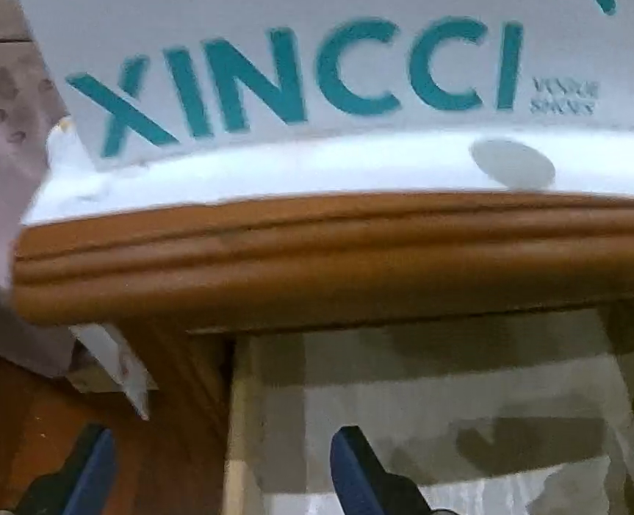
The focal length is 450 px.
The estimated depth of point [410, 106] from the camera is 16 cm.
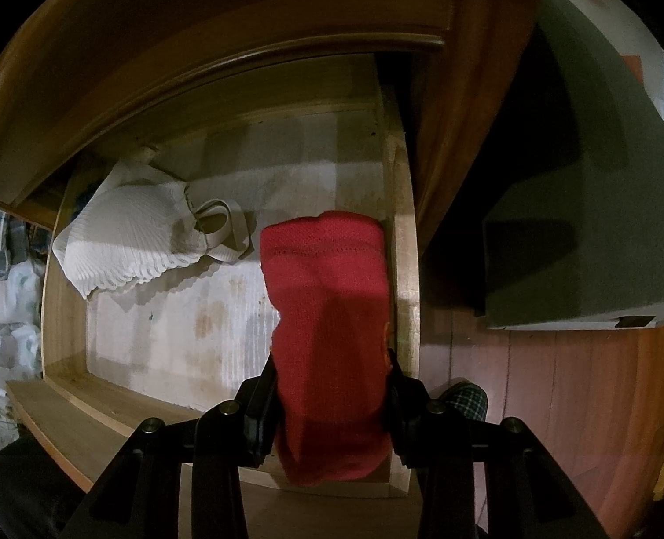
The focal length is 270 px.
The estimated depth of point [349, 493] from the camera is 10 cm.
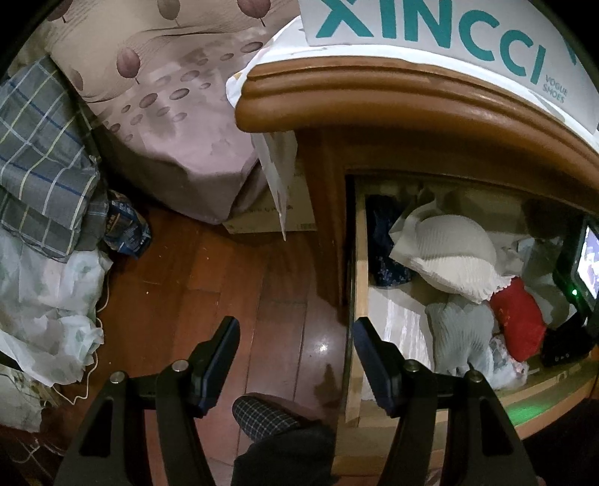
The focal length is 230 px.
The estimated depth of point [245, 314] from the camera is 53 cm.
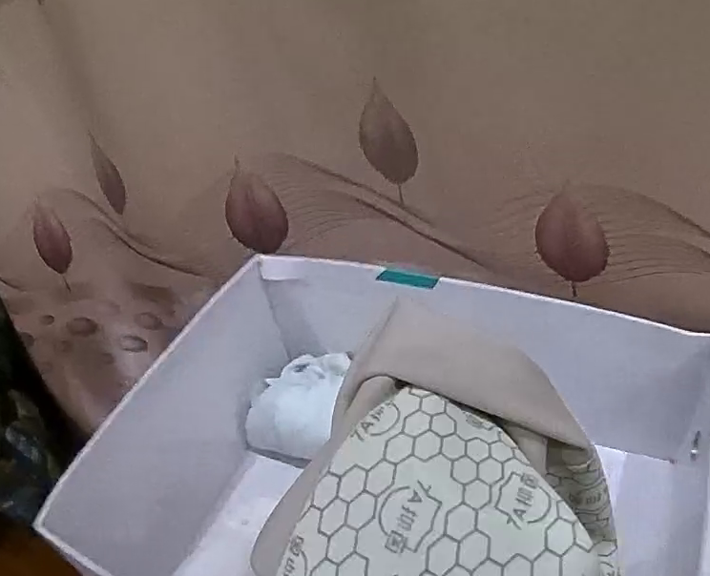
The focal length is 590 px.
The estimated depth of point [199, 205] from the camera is 55 cm.
